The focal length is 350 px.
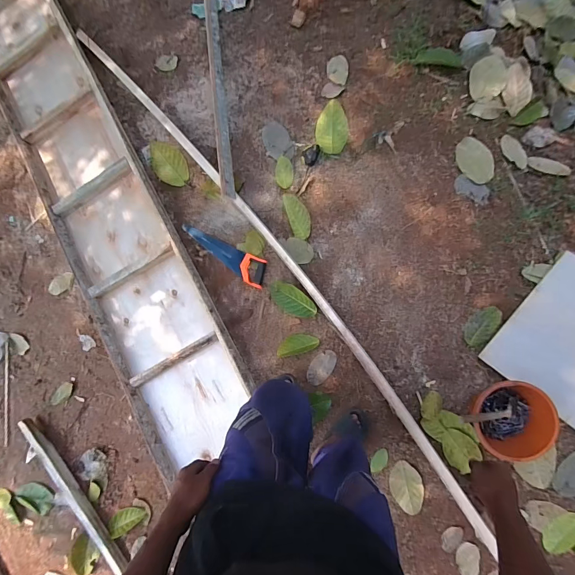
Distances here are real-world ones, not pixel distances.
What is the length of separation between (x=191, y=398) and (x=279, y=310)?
509 mm

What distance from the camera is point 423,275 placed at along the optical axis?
1357mm

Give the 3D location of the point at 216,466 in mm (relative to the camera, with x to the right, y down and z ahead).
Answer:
(-128, 328, 604)

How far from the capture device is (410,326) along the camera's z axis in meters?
1.333

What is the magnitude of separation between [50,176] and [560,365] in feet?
7.450

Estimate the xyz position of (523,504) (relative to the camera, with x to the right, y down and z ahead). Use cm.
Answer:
(82.9, 76.7, 119.1)

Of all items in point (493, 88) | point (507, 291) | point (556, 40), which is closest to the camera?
point (507, 291)

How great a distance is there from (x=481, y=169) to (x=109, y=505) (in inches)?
79.93

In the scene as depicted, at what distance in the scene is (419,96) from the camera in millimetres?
1486

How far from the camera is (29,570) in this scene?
137.6 cm

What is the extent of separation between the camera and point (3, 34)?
6.049 ft

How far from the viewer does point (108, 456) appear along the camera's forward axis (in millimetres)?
1426

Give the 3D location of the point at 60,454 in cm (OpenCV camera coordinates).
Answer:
(-99.1, 73.7, 143.8)

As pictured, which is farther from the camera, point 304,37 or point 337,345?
point 304,37

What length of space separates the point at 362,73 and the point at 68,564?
237.5 cm

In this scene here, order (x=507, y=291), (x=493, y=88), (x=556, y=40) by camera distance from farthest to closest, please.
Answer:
(x=556, y=40) > (x=493, y=88) > (x=507, y=291)

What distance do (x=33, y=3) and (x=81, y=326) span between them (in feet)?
5.438

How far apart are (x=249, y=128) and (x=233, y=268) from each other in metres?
0.606

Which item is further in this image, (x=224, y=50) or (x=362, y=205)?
(x=224, y=50)

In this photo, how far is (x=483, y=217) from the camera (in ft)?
4.483

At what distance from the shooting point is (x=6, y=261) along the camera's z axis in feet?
5.534

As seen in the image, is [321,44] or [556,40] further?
[556,40]

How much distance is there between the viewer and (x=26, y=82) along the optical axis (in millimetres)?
1778
